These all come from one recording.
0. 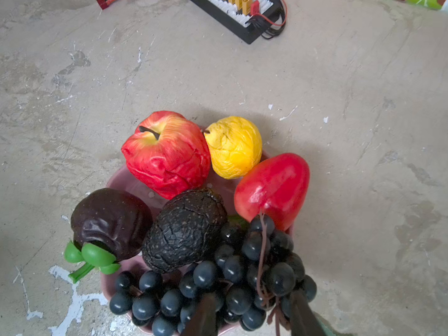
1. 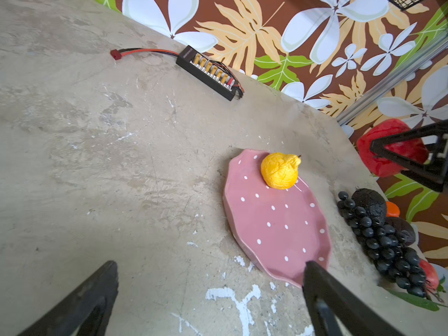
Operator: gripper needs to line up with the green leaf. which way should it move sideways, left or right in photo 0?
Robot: Left
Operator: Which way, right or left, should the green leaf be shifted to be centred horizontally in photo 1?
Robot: Left
